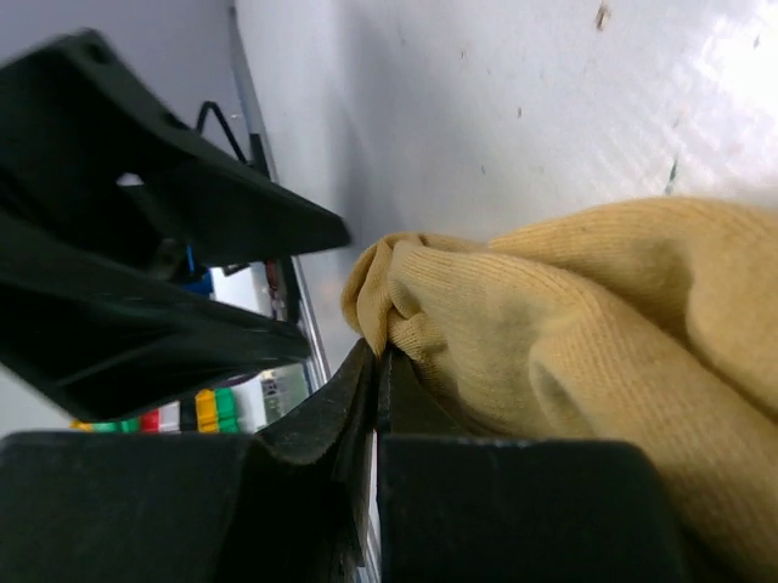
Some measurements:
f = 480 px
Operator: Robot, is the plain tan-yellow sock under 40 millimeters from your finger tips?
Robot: No.
